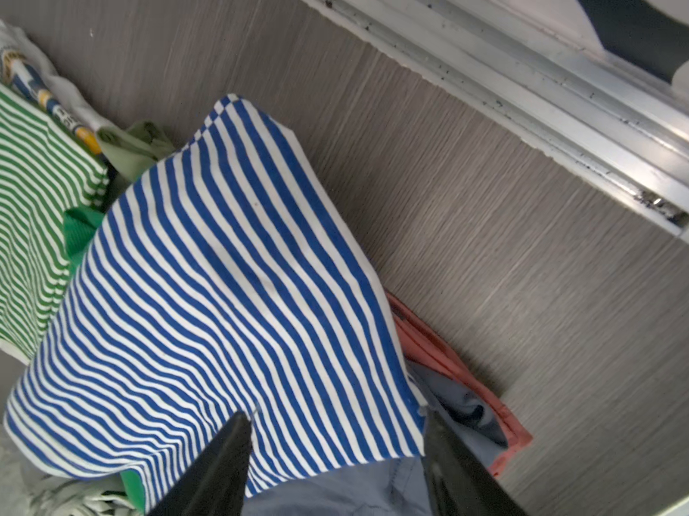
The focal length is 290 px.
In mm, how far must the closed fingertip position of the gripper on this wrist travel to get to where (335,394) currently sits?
49

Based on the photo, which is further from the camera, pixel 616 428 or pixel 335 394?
pixel 616 428

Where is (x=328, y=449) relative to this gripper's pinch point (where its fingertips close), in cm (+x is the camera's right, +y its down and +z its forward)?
(-1.0, 4.1, 5.3)

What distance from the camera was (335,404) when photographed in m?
0.143

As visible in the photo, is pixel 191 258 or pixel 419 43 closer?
pixel 191 258

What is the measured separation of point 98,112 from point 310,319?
28.4cm

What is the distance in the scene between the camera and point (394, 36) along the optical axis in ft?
0.600

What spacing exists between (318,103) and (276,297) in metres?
0.131

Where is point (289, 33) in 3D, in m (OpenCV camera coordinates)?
(-0.037, -0.141, 0.196)

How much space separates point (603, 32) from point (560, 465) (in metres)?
0.248

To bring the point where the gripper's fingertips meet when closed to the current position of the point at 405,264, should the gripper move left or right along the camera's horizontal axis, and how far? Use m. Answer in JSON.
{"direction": "right", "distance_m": 0.041}

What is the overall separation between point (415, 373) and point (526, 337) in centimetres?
7.6

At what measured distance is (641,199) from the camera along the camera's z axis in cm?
15.5

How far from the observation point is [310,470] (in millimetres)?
155

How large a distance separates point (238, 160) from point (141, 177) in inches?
2.16

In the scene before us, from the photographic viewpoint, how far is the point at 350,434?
0.143 meters

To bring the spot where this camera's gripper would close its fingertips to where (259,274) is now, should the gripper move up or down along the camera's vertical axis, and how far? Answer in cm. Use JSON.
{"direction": "up", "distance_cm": 4.4}

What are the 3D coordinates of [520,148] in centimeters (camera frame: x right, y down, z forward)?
(10.2, -5.9, 16.7)

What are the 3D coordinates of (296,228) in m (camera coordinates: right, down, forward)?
(-0.022, -0.012, 0.134)

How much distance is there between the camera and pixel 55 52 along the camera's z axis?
0.881ft

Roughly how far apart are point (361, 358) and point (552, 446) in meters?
0.162

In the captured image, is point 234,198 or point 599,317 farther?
point 599,317

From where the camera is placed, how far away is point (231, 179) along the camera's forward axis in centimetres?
13.4

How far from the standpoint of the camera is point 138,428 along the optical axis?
0.626ft

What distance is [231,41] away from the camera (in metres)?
0.211
